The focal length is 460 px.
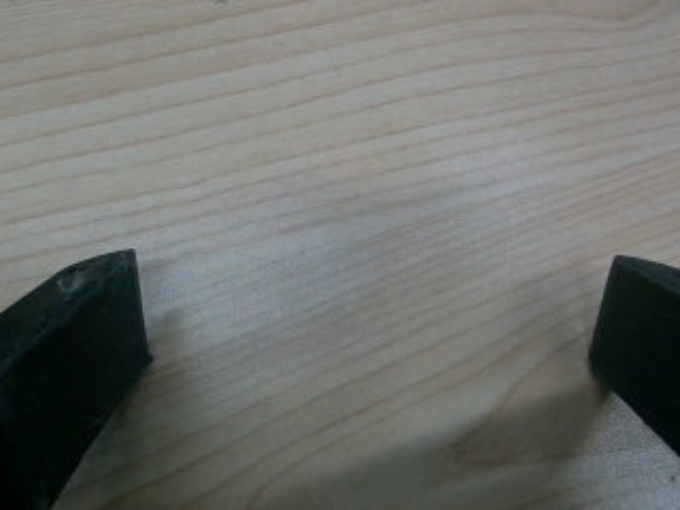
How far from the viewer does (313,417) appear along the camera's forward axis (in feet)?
0.294

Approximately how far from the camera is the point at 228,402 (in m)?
0.090

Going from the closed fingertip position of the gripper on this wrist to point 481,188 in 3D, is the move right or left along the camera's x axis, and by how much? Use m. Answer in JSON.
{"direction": "right", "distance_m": 0.028}

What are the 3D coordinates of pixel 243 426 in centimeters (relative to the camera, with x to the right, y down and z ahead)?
(-1.9, 3.3, 8.8)

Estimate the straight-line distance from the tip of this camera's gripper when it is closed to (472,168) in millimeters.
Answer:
39

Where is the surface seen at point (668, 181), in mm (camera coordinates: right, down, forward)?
(82, -18, 117)

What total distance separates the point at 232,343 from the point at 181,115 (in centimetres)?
6.3

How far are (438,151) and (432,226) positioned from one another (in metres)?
0.022

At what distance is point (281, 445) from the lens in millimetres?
87

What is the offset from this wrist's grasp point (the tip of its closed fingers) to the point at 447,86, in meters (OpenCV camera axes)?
(0.023, -0.053, 0.015)

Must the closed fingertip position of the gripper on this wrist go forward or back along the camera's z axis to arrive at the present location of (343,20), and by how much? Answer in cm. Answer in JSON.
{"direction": "forward", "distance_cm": 2.4}

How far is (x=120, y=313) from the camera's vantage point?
0.244 feet

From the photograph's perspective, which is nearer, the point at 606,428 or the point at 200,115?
the point at 606,428

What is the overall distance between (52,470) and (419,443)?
61mm

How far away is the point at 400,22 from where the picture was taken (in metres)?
0.138

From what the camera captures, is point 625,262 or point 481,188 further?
point 481,188

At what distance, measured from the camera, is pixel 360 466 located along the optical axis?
8.6 centimetres

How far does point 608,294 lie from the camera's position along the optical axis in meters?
0.082

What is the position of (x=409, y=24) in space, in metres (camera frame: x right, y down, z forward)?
(0.020, -0.069, 0.138)

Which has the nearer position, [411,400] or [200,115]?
[411,400]

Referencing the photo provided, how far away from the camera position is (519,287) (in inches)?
4.06

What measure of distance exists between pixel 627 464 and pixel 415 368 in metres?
0.043

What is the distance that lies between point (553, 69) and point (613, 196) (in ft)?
0.140

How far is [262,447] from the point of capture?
87 mm

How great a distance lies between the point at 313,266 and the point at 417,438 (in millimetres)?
41
